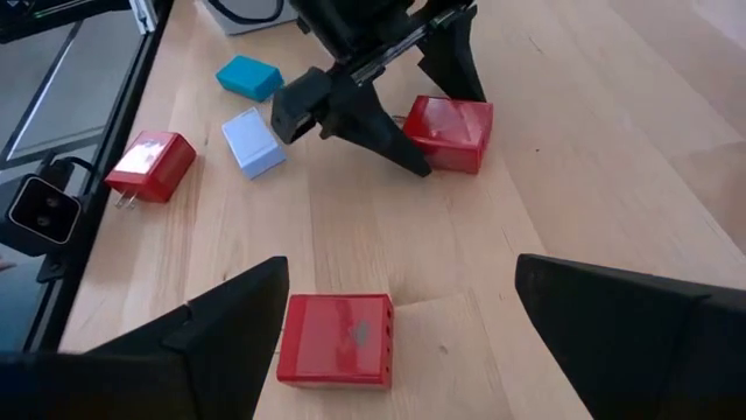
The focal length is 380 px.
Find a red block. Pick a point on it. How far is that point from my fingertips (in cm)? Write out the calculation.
Where the fingertips would meet: pixel (407, 273), depth ≈ 10.9 cm
Red block: pixel (338, 343), depth ≈ 19.2 cm
Ahead = object depth - fingertip depth = 19.2 - 10.9 = 8.3 cm
Right of the fingertips ≈ -2.7 cm
Down from the fingertips ≈ 5.0 cm
Total distance = sqrt(ahead^2 + right^2 + down^2) = sqrt(8.3^2 + (-2.7)^2 + 5.0^2) = 10.1 cm
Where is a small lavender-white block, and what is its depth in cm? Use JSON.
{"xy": [258, 151], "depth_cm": 30.1}
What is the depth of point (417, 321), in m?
0.22
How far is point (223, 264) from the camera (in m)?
0.27
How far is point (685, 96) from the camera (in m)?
0.26
